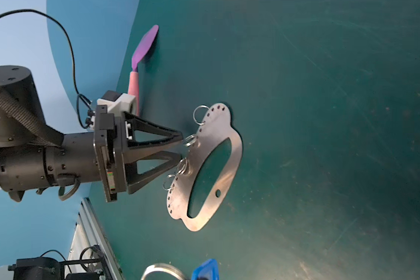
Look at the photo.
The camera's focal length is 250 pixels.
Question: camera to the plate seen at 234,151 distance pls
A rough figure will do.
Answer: 26 cm

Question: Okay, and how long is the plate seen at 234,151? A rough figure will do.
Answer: 13 cm

